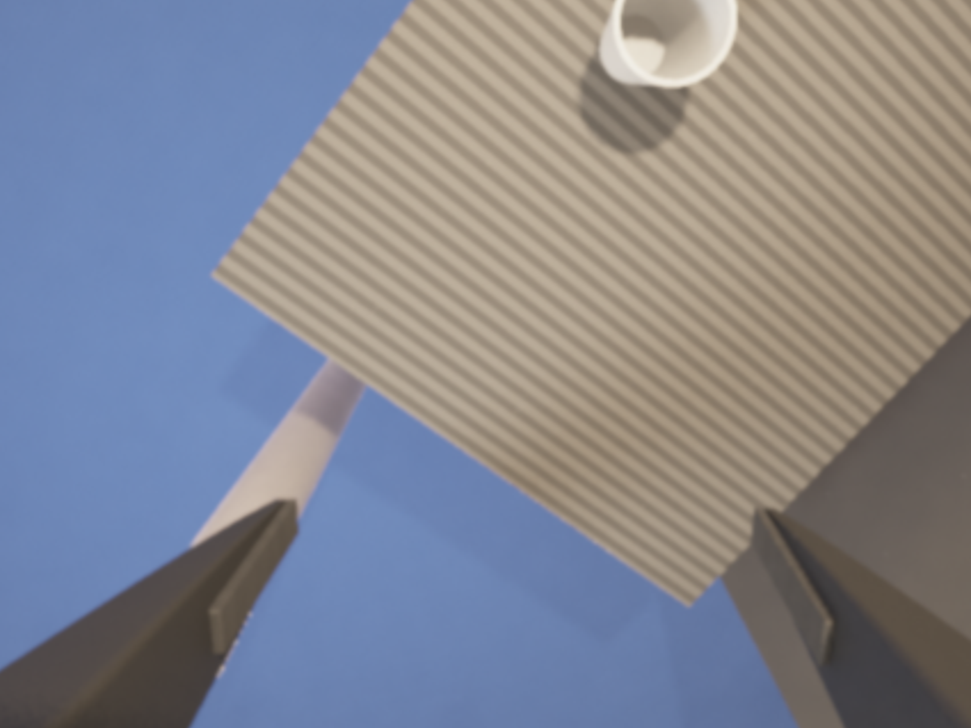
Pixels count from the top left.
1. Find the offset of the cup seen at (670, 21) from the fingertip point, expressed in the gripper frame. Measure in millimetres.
right: 102 mm, up: 179 mm and forward: 352 mm
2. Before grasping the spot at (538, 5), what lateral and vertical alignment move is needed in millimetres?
right: 5 mm and up: 195 mm
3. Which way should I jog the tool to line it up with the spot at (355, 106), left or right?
left
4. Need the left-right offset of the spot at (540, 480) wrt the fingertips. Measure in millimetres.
right: 8 mm
